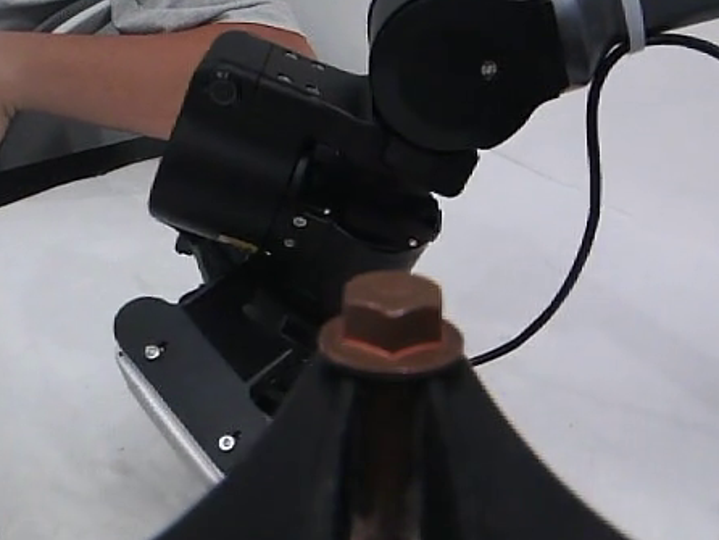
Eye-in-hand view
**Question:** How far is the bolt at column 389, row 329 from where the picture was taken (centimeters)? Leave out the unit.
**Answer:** 10.5

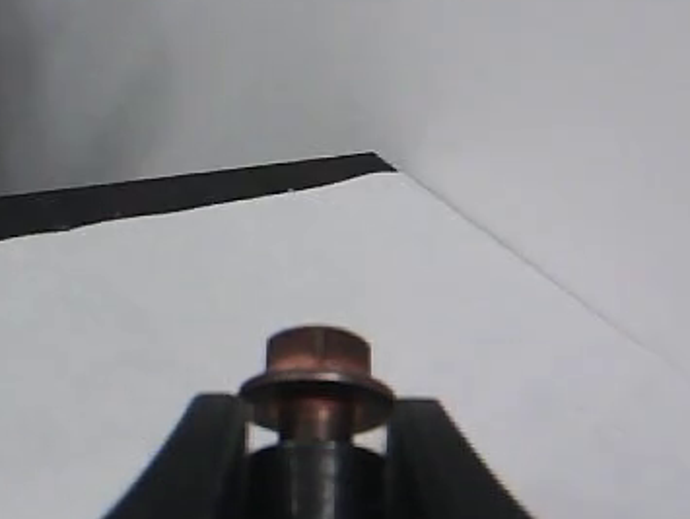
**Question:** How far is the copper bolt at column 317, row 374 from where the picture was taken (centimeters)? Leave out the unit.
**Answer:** 11.2

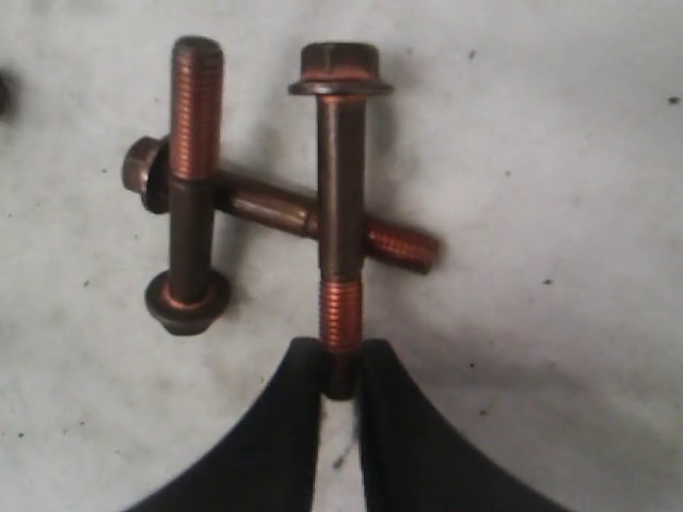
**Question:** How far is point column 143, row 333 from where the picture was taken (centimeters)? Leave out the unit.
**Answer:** 15.2

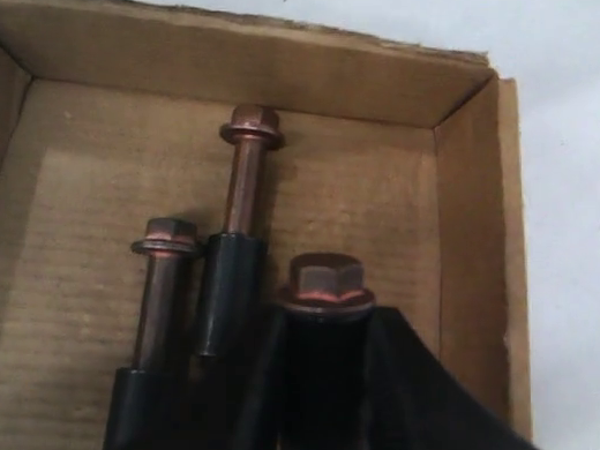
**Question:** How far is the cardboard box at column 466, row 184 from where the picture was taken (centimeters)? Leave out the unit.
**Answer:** 16.8

